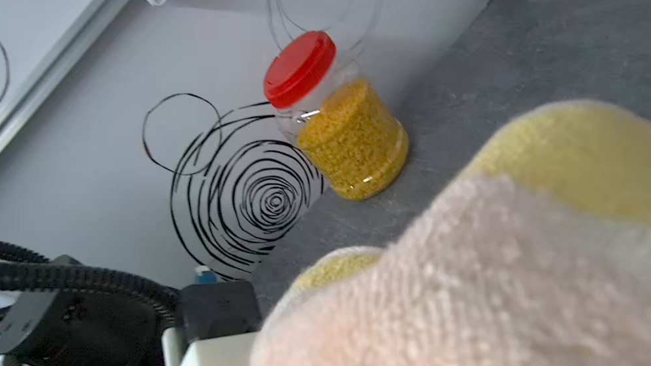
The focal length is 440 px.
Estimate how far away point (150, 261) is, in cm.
74.5
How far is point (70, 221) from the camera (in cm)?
66.9
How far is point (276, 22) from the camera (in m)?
0.681
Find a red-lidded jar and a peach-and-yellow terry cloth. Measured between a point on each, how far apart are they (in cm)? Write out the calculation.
Red-lidded jar: at (335, 118), depth ≈ 58.4 cm
Peach-and-yellow terry cloth: at (533, 341), depth ≈ 5.3 cm
Offset across the image ≈ 16.7 cm
Depth offset = 58.4 - 5.3 = 53.1 cm
Total distance = √(offset across the image² + depth offset²) = √(16.7² + 53.1²) = 55.7 cm
